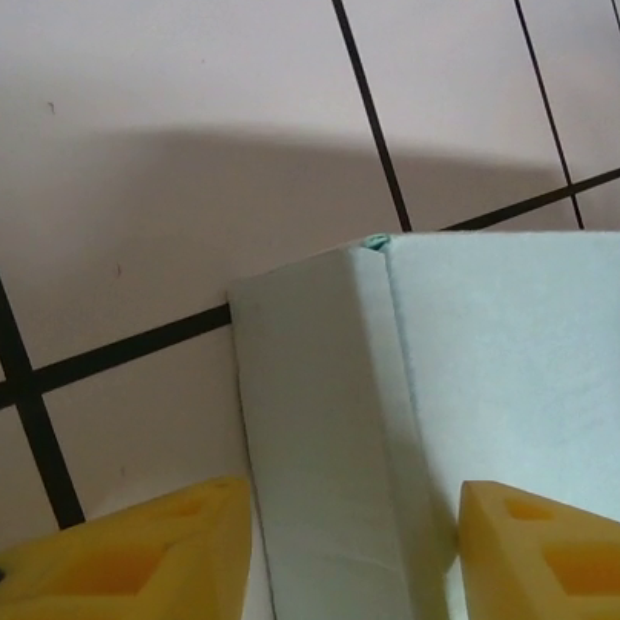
the pale aqua creased-card paper box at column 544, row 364 lateral offset from jaws:
3.7 cm to the right
vertical gripper jog to the pale aqua creased-card paper box in wrist frame:
0.7 cm up
the pale aqua creased-card paper box distance along gripper axis:
3.0 cm
